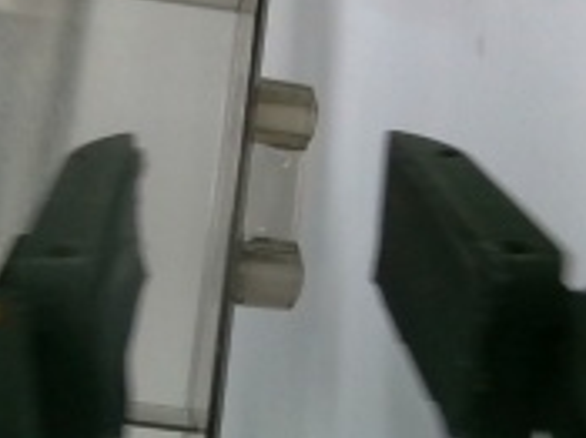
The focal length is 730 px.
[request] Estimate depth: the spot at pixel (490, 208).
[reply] About 85 millimetres from the camera.
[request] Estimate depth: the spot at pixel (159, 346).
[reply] About 185 millimetres from the camera.
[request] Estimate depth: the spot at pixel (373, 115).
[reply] About 202 millimetres from the camera.
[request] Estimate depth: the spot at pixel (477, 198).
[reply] About 88 millimetres from the camera.
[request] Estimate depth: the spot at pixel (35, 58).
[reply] About 189 millimetres from the camera.
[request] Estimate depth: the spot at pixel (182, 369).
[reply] About 186 millimetres from the camera.
